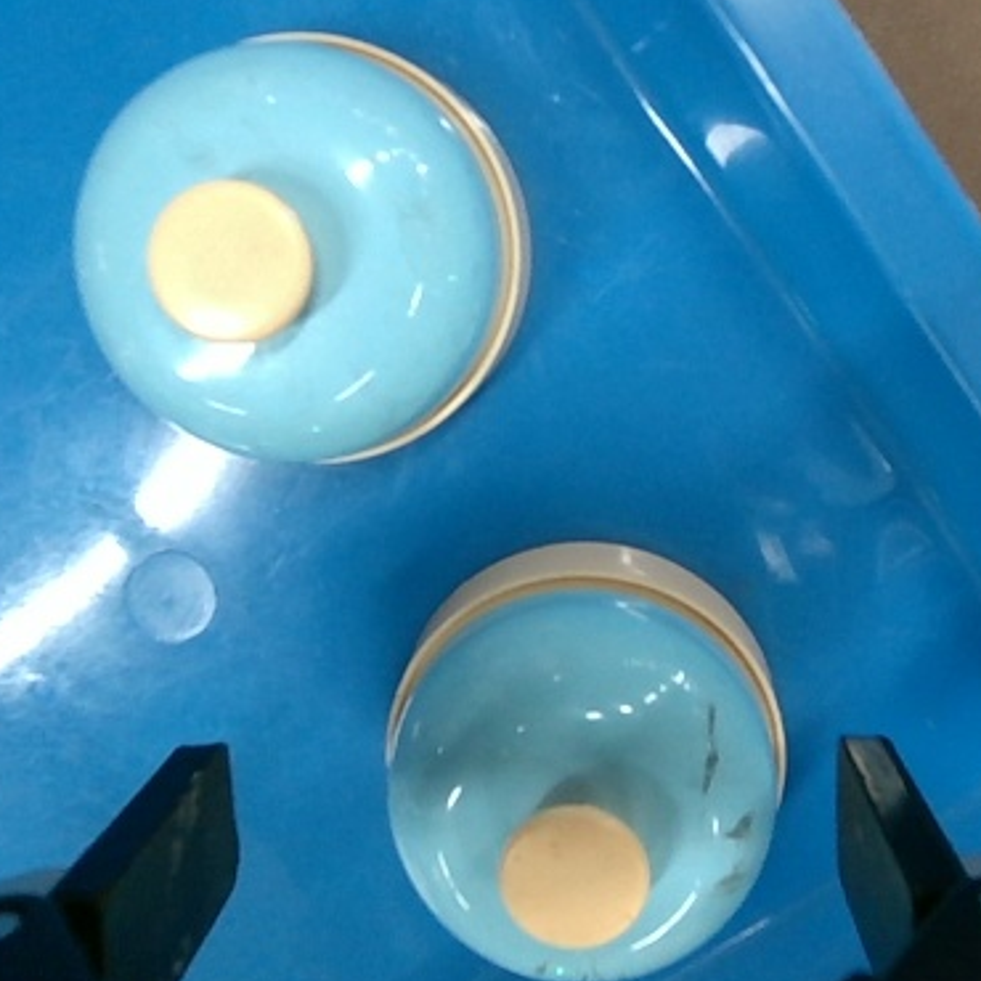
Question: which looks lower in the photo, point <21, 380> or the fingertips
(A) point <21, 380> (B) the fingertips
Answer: (B)

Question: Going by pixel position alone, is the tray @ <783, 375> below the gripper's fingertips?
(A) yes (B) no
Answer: (B)

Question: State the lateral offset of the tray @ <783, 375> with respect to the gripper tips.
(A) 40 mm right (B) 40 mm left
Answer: (A)

